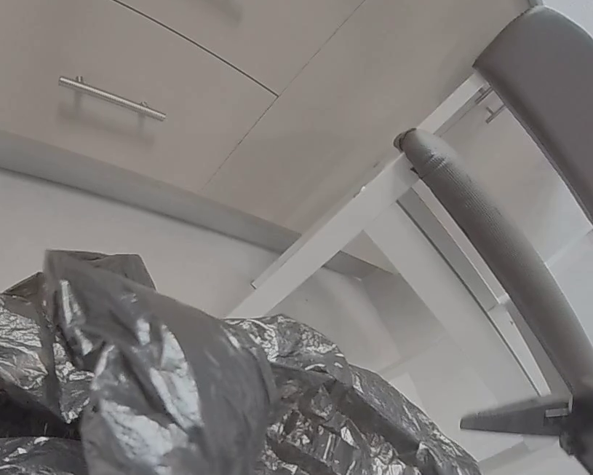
- Point (252, 155) — depth?
Options: 1.070 m | 0.662 m
- 0.662 m
- Find the distance between point (60, 211) and the camera.
Options: 0.543 m | 1.002 m
- 0.543 m
- Point (204, 184) or point (374, 347): which one is farther away from the camera?
Options: point (204, 184) | point (374, 347)
- point (374, 347)
- Straight-line distance, point (374, 347) to point (76, 28)?
Options: 0.229 m | 0.111 m | 0.475 m | 0.985 m
- 0.985 m
- Hey, which is nearer the camera, point (76, 28) or point (220, 126)?
Options: point (76, 28) | point (220, 126)
- point (76, 28)
- Check: point (280, 253) nearer than 0.7 m to camera?
Options: No | Yes
- No
